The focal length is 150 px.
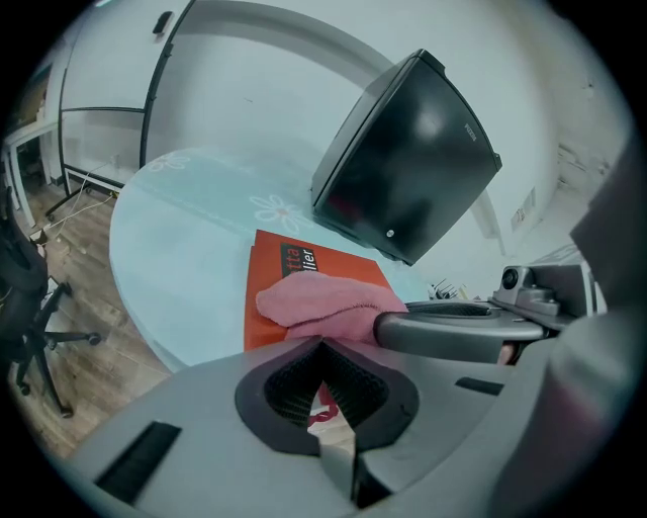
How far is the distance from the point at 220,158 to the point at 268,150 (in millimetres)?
408

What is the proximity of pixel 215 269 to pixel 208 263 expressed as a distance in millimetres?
13

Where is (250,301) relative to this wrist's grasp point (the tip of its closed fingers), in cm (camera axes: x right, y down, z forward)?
(-7.7, -1.3, 2.3)

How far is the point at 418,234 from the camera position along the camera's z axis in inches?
15.96

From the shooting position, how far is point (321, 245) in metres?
0.326

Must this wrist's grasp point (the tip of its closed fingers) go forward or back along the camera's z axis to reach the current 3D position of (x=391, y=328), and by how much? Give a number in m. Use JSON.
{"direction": "back", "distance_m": 0.026}

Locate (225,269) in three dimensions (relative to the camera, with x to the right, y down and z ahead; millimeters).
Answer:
(-122, 13, 172)

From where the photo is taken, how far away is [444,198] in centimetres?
33.0

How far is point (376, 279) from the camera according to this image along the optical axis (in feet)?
0.898

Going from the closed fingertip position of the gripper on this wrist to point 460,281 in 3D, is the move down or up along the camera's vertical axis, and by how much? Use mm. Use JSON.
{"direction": "down", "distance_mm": 275}

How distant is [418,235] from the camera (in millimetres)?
408

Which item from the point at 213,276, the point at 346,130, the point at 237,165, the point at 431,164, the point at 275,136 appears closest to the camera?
the point at 213,276

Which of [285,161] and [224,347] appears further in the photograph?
[285,161]

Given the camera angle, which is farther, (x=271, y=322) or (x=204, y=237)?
(x=204, y=237)

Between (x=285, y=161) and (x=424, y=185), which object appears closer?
(x=424, y=185)

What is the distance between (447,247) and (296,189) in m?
1.598

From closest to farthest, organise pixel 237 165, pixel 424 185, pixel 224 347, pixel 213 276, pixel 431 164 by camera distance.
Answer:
pixel 224 347, pixel 213 276, pixel 431 164, pixel 424 185, pixel 237 165

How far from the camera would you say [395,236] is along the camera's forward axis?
0.405 metres

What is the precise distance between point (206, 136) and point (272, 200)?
31.62 inches

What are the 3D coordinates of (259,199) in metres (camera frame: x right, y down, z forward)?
(-0.148, -0.137, 0.325)

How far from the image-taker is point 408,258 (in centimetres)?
47.2

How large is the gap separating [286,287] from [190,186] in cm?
30.9

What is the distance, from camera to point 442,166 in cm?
27.3

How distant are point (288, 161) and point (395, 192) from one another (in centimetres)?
67.9

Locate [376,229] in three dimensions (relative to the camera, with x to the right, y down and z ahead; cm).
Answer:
(14.1, -7.9, 38.6)

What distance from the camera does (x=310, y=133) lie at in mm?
666

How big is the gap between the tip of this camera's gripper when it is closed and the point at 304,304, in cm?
3.1
